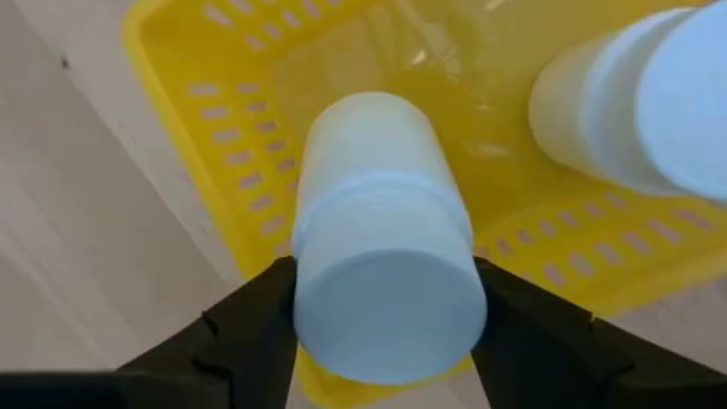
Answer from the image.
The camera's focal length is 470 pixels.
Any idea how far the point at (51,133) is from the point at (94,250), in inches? 1.9 inches
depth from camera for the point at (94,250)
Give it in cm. 18.0 centimetres
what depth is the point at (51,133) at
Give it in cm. 17.3 centimetres
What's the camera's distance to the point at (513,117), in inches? 6.0 inches
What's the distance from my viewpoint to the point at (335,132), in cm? 12.2 centimetres
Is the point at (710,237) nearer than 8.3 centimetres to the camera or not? no
